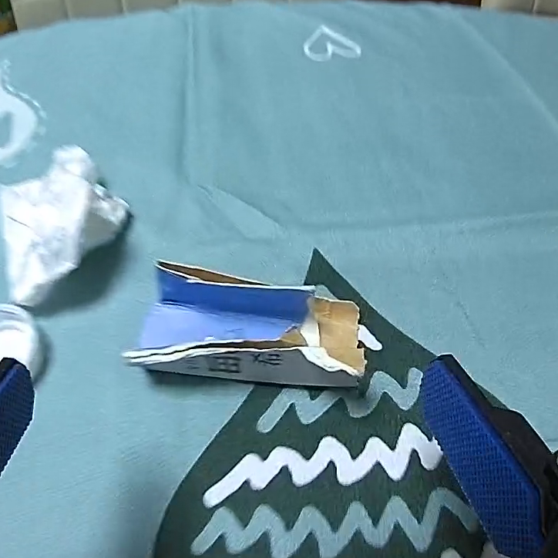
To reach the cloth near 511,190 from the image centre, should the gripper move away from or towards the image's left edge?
Away from.
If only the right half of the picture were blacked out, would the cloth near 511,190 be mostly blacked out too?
Yes.
